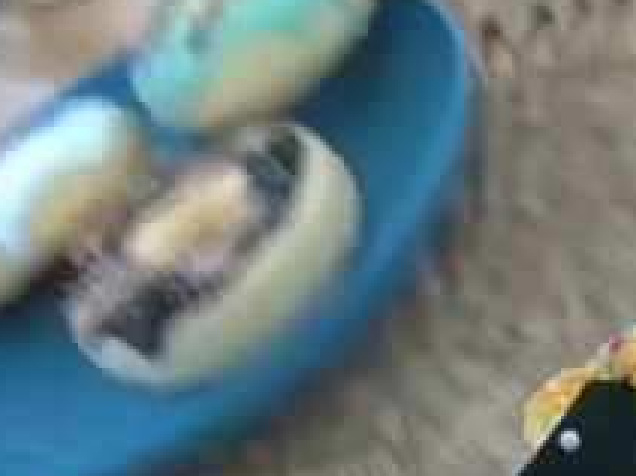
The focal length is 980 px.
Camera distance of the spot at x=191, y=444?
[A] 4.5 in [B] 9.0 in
B
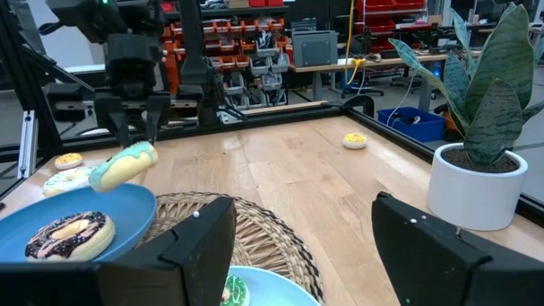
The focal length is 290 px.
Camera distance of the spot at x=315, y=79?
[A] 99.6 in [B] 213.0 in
A
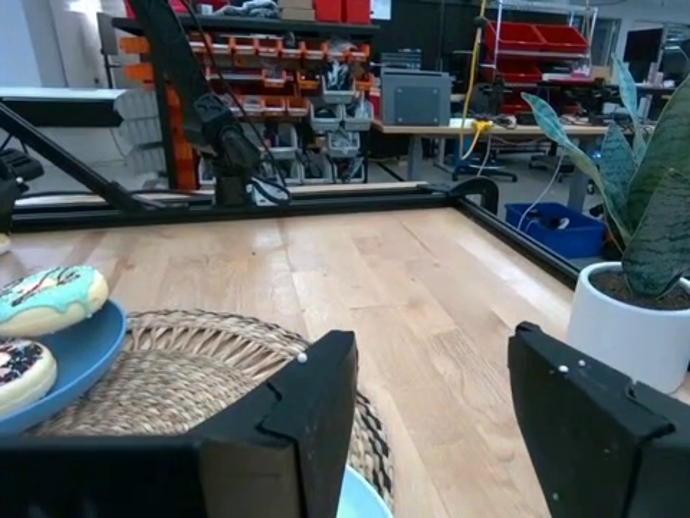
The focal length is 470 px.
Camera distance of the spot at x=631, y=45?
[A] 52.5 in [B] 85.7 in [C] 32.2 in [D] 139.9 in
D
